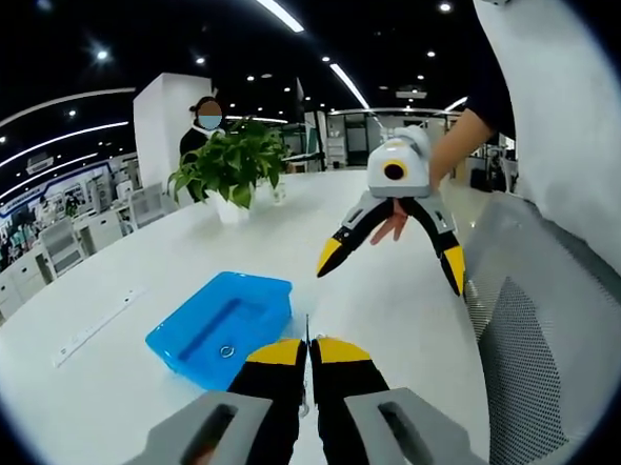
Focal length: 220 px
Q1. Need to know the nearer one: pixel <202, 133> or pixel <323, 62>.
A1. Pixel <202, 133>

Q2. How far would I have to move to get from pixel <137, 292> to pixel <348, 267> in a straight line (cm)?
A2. 43.7 cm

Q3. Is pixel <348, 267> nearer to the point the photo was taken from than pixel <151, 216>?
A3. Yes

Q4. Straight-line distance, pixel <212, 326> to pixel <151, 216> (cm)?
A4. 250.4 cm

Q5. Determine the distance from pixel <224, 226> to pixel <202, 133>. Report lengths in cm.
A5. 99.0 cm

